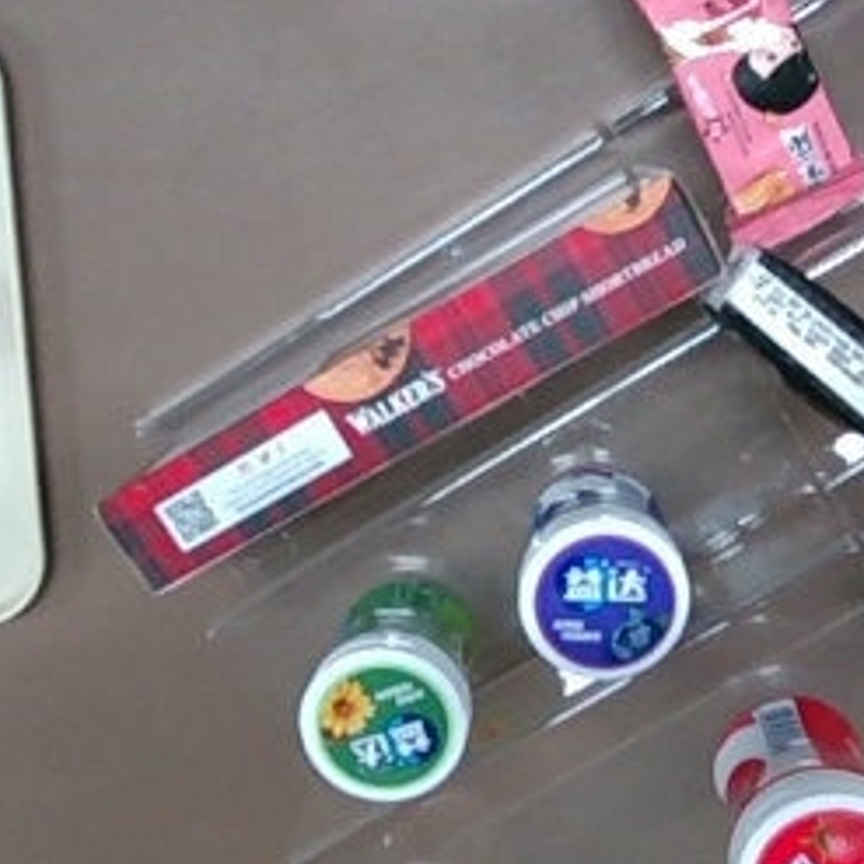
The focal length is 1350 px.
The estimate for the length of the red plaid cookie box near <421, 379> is 236mm.
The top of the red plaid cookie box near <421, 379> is 112mm above the table.
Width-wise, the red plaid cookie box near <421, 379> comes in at 42mm.
